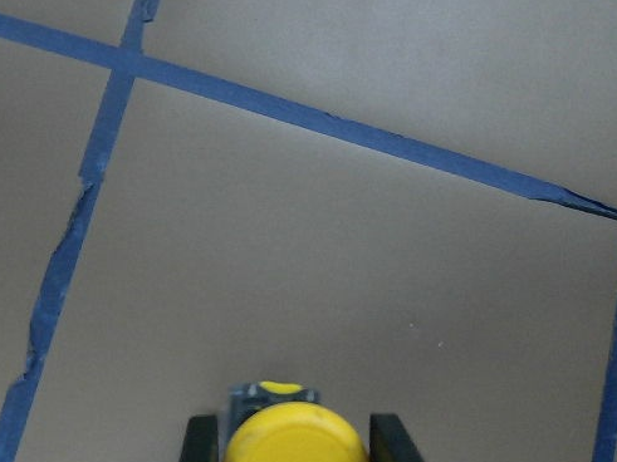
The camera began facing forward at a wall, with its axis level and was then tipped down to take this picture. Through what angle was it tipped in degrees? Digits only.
74

